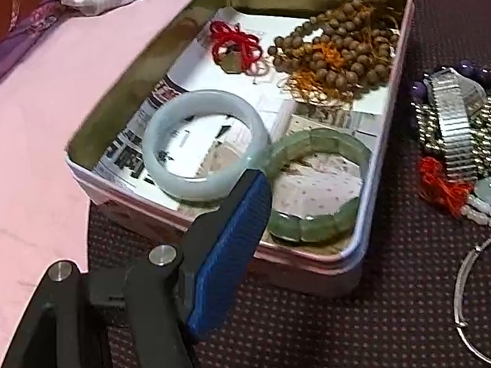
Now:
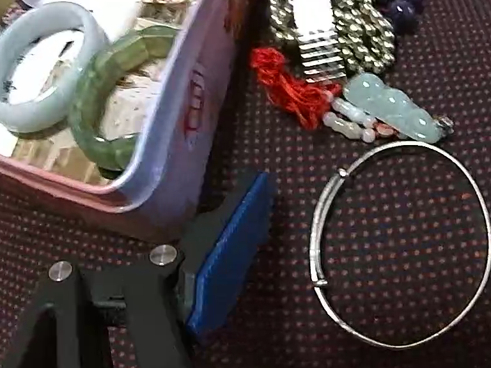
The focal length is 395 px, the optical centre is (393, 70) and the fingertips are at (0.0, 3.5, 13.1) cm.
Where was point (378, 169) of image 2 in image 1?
out of view
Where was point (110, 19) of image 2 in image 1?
[266, 112]
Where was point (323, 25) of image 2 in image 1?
[463, 140]
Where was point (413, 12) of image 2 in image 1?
out of view
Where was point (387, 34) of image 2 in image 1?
out of view
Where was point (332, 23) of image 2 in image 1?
[470, 139]
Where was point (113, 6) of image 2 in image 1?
[267, 101]
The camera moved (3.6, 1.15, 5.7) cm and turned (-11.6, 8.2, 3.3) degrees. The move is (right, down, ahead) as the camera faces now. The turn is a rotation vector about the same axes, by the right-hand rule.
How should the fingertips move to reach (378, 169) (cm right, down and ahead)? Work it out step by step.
In image 1: out of view, so can't triangulate
Estimated depth ≈ 14.1 cm
Right of the camera = (x − centre x) × depth / focal length = (378 − 393) × 14.1 / 395 = -0.5 cm
Down from the camera = (y − centre y) × depth / focal length = (169 − 70) × 14.1 / 395 = 3.5 cm
From the fingertips = (right, down, depth) − fingertips = (-0.5, 3.5, 14.1) − (0.0, 3.5, 13.1) = (-0.5, 0.0, 1.0) cm
If I closed now, would that point be between the fingertips? maybe
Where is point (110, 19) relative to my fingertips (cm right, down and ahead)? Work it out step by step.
In image 1: (266, 112)
Lens distortion: too large to triangulate
Estimated depth ≈ 16.6 cm
Right of the camera ≈ -14.8 cm
Down from the camera ≈ -2.7 cm
From the fingertips = (right, down, depth) − fingertips = (-14.8, -2.7, 16.6) − (0.0, 3.5, 13.1) = (-14.8, -6.2, 3.5) cm
If I closed now, would that point be between the fingertips? no
